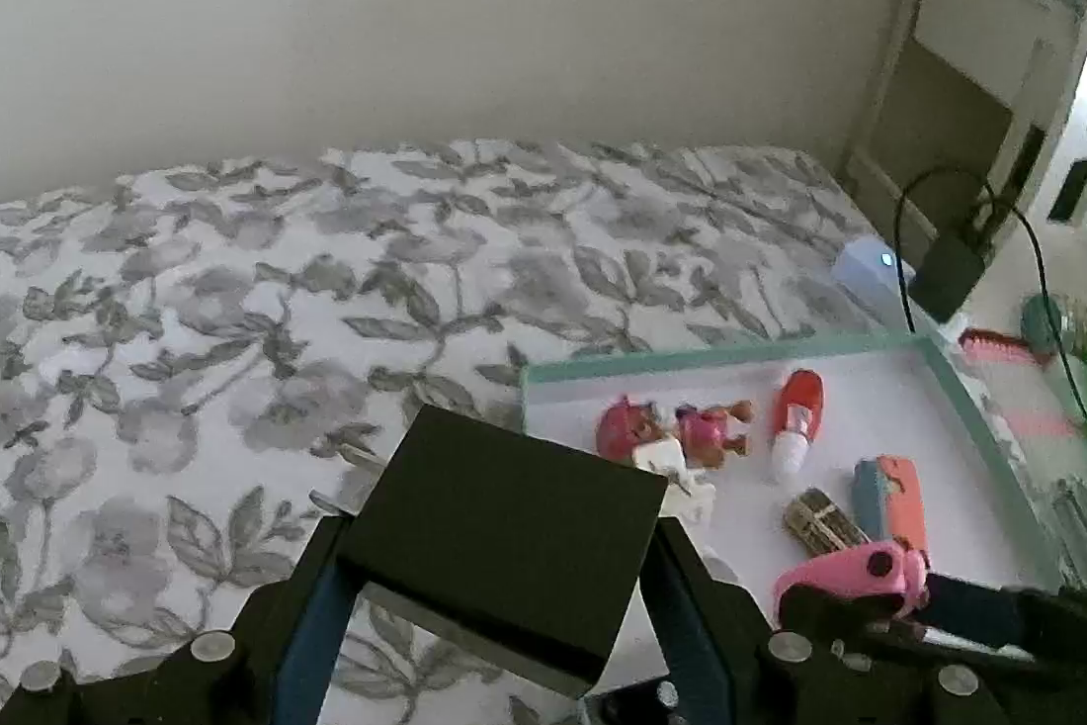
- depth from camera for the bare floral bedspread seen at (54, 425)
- 12.0 inches
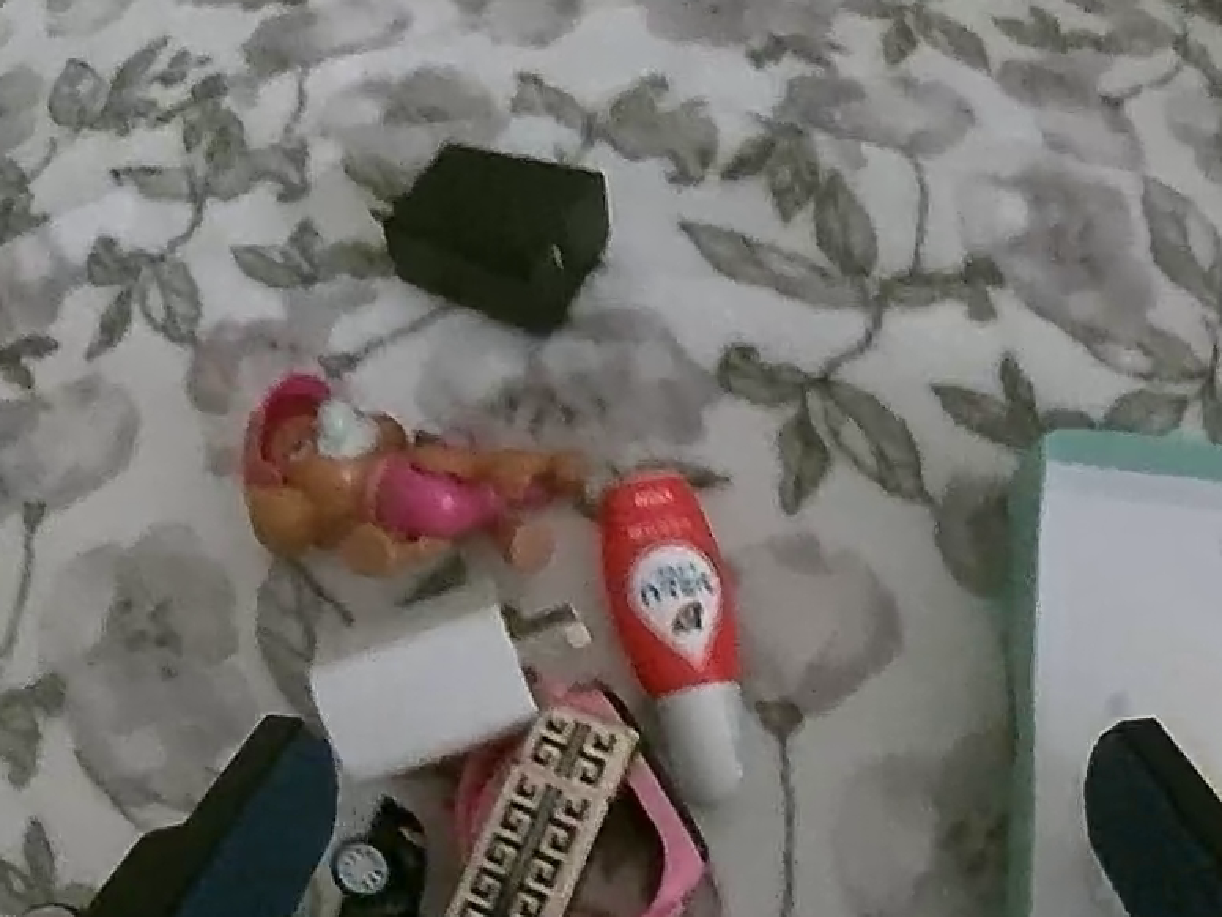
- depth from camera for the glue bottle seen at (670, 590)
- 8.6 inches
